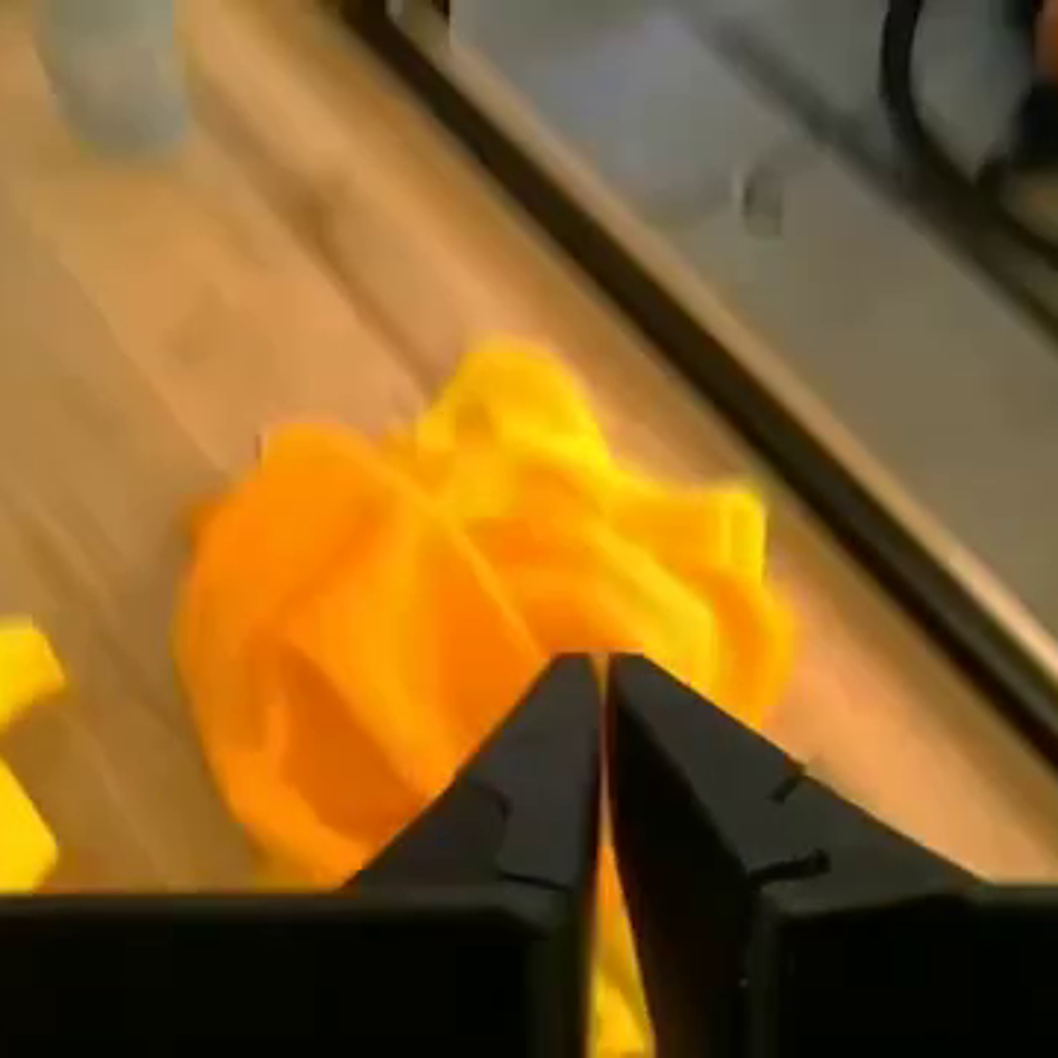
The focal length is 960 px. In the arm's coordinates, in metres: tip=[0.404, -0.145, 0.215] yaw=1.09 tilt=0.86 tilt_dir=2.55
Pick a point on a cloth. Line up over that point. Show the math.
Cloth: at (448, 553)
Spot straight below the gripper: (467, 919)
Error right in the image ≈ -0.014 m
Error up in the image ≈ 0.100 m
Image right, in the arm's axes = (cos(yaw), sin(yaw)) = (cos(1.09), sin(1.09)) = (0.462, 0.887)
Image up, in the arm's axes = (-sin(yaw), cos(yaw)) = (-0.887, 0.462)
Move = error right · image right + error up · image up = -0.014 · (0.462, 0.887) + 0.100 · (-0.887, 0.462) = (-0.095, 0.034) m
Goal = tip + move = (0.404, -0.145) + (-0.095, 0.034) = (0.309, -0.111) m
Length of the move = √((-0.095)² + 0.034²) = 0.101 m
Lined up before moving (within 0.02 m)? 0.101 ≥ 0.02, so no
